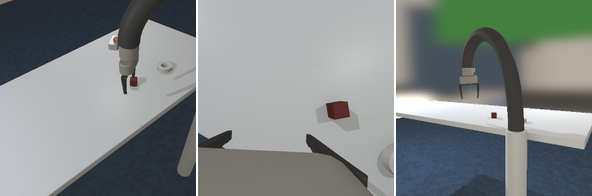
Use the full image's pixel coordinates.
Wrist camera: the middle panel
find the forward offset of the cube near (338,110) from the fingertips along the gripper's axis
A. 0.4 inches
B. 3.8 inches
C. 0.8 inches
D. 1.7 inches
B
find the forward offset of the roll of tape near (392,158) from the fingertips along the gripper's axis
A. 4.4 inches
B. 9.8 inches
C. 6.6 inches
A
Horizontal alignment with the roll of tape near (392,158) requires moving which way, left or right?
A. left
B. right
B
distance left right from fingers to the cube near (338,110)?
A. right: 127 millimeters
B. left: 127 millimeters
A
